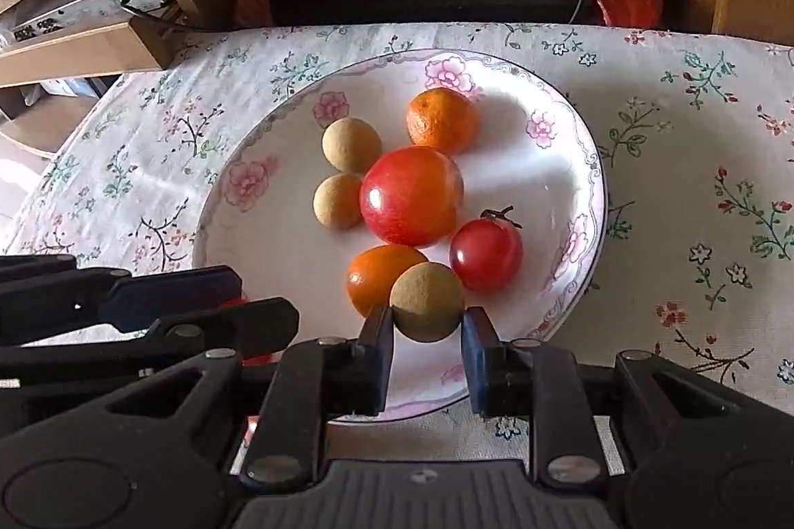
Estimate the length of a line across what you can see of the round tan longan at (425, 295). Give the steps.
Actual size ≈ 2.3 cm
Edges: (415, 265), (440, 340)
Apparent size = √((440 − 415)² + (340 − 265)²) = 79 px
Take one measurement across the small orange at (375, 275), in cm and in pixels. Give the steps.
Actual size ≈ 3.0 cm
Edges: (350, 302), (403, 245)
Apparent size = √((403 − 350)² + (302 − 245)²) = 78 px
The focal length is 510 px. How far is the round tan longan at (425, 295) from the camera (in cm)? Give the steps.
Depth = focal length × actual size ÷ apparent size = 510 × 2.3 ÷ 79 = 14.8 cm
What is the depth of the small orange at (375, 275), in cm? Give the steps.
Depth = focal length × actual size ÷ apparent size = 510 × 3.0 ÷ 78 = 19.6 cm
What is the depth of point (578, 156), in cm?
20.0
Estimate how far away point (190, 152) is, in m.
0.318
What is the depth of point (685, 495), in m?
0.048
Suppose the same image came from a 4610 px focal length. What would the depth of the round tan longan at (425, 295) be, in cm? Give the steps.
Depth = focal length × actual size ÷ apparent size = 4610 × 2.3 ÷ 79 = 134.2 cm
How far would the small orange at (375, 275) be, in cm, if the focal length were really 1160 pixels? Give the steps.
Depth = focal length × actual size ÷ apparent size = 1160 × 3.0 ÷ 78 = 44.6 cm
